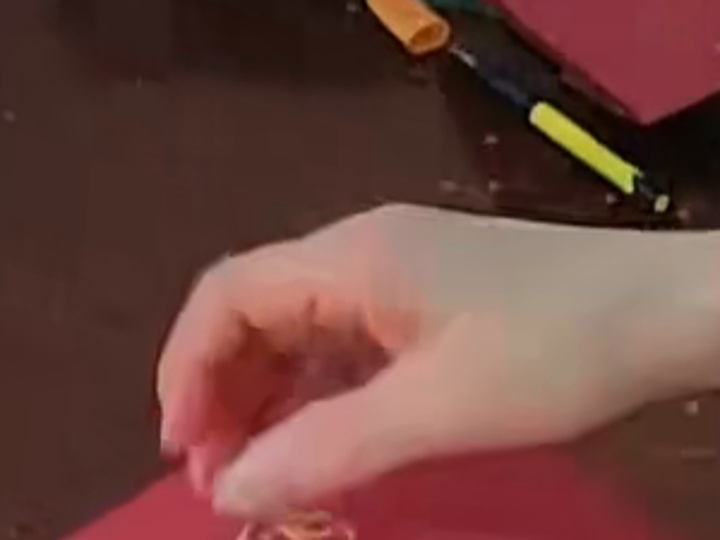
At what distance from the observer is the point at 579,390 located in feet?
1.146

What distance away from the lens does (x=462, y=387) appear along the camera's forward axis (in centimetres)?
34.5

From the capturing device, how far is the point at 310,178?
28.26 inches

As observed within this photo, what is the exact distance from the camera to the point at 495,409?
0.346 m

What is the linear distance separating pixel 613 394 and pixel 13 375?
25.7 centimetres

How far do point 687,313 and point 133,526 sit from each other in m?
0.175

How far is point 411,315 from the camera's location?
0.340 m

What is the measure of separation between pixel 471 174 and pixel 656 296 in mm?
285

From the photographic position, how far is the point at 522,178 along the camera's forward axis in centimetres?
62.7

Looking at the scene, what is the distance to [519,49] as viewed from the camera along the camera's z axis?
25.94 inches

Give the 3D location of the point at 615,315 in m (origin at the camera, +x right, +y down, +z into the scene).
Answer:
(0.059, 0.011, 0.353)

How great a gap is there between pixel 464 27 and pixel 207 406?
0.357 meters

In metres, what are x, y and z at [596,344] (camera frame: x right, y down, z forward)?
(0.055, 0.017, 0.352)

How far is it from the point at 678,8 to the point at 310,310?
438 millimetres

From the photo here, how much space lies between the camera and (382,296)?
339 mm

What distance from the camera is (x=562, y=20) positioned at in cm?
75.9

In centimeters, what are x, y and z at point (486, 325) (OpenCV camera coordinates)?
(2.8, 1.2, 34.5)
